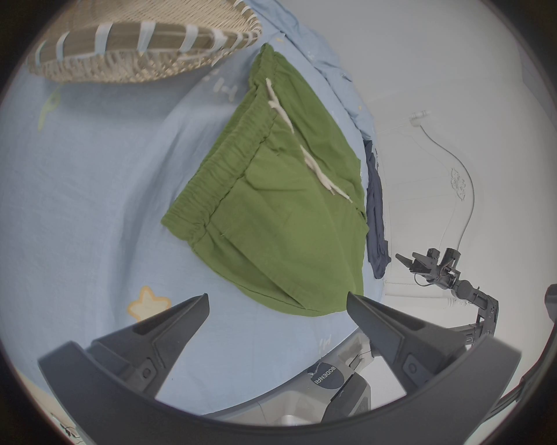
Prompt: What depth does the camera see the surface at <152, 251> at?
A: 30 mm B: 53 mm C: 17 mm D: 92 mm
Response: D: 92 mm

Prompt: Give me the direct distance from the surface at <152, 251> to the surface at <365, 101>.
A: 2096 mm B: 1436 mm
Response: A: 2096 mm

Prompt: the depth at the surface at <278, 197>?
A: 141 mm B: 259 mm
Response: A: 141 mm

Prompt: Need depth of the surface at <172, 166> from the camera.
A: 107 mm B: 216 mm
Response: A: 107 mm

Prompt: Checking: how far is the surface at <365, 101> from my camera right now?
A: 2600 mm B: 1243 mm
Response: B: 1243 mm

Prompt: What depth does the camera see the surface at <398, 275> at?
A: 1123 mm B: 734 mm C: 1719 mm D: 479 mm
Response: B: 734 mm

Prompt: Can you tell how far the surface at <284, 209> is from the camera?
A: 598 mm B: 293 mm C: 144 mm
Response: C: 144 mm

